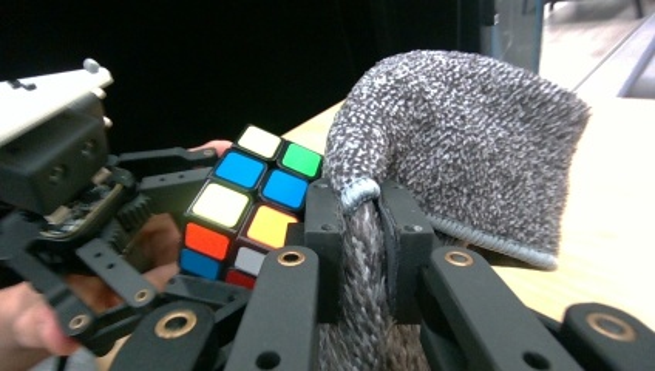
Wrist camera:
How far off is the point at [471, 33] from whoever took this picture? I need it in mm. 1294
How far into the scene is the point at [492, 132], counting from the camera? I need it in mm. 110
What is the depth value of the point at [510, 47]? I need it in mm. 1624
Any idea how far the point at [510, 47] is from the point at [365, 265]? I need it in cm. 190.8
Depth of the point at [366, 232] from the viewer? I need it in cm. 8.4
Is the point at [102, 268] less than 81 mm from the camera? no
